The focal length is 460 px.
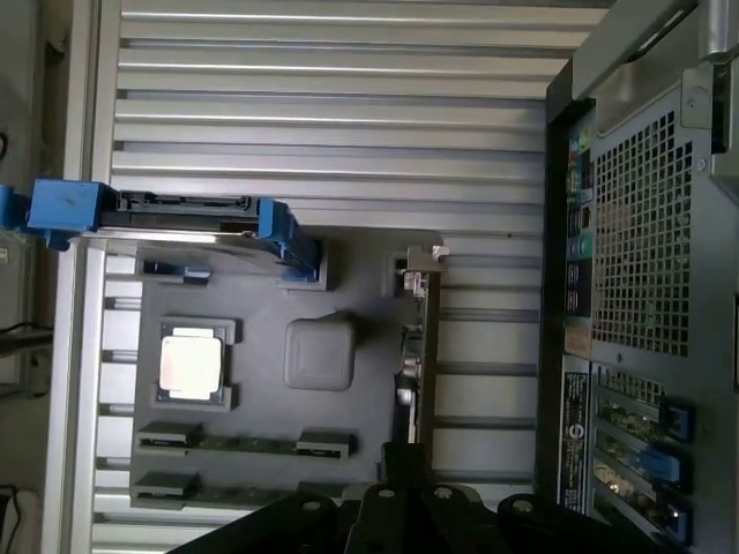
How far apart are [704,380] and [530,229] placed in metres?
0.171

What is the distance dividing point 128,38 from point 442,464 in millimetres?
399

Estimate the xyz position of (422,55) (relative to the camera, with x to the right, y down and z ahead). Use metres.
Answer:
(0.040, -0.170, 0.338)

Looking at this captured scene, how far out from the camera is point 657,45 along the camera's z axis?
0.224m

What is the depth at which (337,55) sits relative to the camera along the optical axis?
1.116ft

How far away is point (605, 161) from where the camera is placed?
0.870 ft

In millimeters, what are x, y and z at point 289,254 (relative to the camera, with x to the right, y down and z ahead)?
(-37, -13, 211)

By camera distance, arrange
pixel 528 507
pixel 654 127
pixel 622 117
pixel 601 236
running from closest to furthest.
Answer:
1. pixel 528 507
2. pixel 654 127
3. pixel 622 117
4. pixel 601 236

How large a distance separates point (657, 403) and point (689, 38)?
162mm

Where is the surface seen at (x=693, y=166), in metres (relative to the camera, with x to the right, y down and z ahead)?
(0.139, -0.049, 0.192)

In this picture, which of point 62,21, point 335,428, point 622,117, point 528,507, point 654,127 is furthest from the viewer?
point 62,21

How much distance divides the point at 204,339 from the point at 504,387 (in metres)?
0.214

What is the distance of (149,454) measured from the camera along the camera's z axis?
300 millimetres

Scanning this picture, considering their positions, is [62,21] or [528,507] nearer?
[528,507]

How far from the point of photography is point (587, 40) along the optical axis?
260mm

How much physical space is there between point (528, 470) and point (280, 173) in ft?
0.925

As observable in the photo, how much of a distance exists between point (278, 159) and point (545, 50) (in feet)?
0.706

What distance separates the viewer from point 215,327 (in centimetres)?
31.5

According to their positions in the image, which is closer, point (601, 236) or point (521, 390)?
point (601, 236)

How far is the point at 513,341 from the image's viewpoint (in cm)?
32.9

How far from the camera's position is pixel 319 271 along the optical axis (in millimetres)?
290

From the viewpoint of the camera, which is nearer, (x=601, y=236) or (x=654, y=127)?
(x=654, y=127)

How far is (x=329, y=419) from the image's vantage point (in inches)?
12.73
